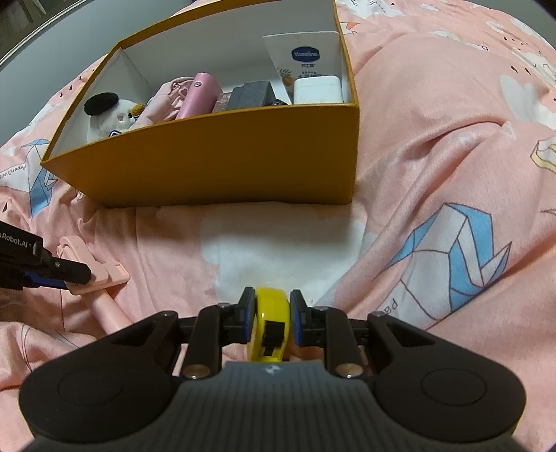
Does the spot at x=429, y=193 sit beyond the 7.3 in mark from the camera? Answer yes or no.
No.
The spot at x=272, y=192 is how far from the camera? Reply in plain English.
From where the picture was taken, the spot at x=272, y=192 is about 8.2 in away.
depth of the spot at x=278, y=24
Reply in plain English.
In this image, the depth of the spot at x=278, y=24 is roughly 9.4 in.
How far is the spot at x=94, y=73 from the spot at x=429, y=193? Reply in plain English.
The distance of the spot at x=94, y=73 from the spot at x=429, y=193 is about 15.3 in.
